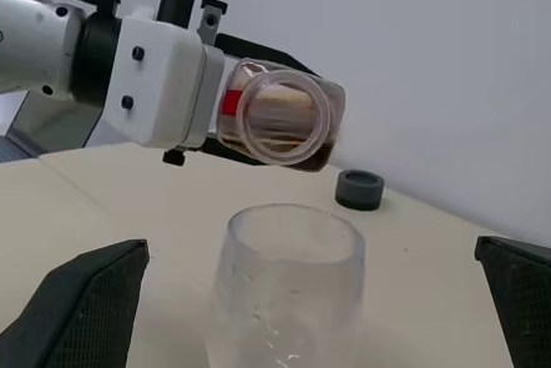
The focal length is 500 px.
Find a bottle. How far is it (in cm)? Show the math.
Location: (279, 114)
Edge pixels: (222, 98), (337, 134)
Size in pixels = √((337 − 222)² + (134 − 98)²) = 121 px
Real size ≈ 4.9 cm
Distance from the camera = focal length × real size ÷ size in pixels = 500 × 4.9 ÷ 121 = 20.2 cm
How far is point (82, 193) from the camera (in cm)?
61.7
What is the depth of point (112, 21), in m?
0.24
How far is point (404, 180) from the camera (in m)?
0.75
